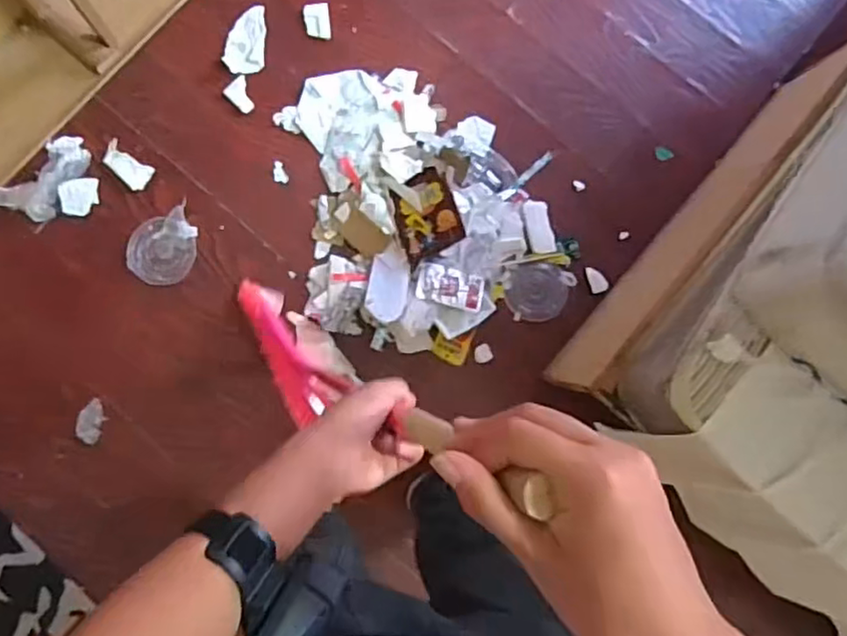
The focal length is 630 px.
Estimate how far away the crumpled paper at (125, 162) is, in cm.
131.5
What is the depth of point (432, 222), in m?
1.279
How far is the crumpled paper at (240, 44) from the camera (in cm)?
137.0
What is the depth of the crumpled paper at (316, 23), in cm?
138.7
